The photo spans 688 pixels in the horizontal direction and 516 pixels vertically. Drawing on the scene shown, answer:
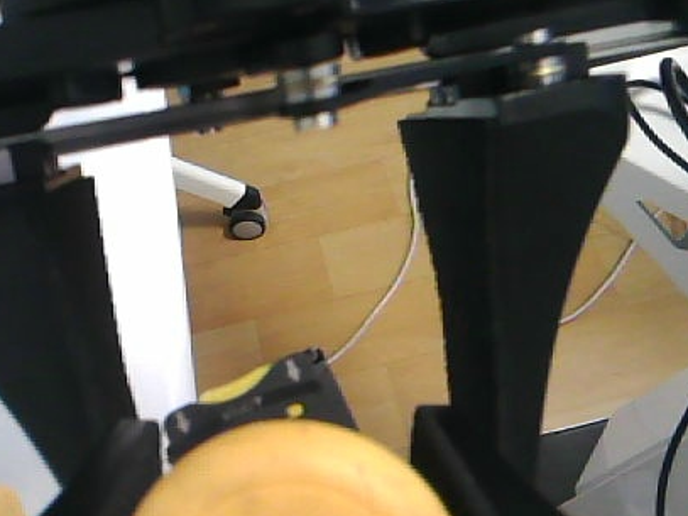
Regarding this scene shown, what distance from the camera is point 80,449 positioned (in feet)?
0.46

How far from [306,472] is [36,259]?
6.8 centimetres

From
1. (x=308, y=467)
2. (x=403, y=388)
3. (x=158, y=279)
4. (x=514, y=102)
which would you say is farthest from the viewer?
(x=403, y=388)

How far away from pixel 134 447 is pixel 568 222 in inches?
3.27

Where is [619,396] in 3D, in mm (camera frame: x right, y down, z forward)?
(317, 158, 991)

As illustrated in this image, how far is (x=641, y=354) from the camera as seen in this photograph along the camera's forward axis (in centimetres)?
101.1

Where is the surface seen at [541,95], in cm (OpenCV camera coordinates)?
(3.2, -2.7, 13.6)

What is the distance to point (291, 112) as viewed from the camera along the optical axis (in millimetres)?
116

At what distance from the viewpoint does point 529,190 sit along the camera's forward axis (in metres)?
0.14

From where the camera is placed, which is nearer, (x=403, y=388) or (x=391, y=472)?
(x=391, y=472)

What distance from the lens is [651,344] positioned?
1.02 metres

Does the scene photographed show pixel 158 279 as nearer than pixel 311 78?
No

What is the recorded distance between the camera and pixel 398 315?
1.06 metres

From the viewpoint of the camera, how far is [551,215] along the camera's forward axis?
0.464ft

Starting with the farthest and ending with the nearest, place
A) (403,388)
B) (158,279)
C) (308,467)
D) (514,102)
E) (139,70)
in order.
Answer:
(403,388) → (158,279) → (514,102) → (139,70) → (308,467)

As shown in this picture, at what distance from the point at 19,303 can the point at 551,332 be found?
3.47 inches

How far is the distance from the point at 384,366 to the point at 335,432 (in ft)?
3.16

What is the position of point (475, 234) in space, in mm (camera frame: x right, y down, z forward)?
(22, -4, 142)

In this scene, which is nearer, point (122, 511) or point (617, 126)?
point (122, 511)

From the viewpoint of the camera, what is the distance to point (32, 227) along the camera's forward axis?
124 millimetres

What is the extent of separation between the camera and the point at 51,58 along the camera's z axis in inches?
3.90

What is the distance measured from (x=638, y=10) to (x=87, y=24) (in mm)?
83

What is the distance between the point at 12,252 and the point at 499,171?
0.08m
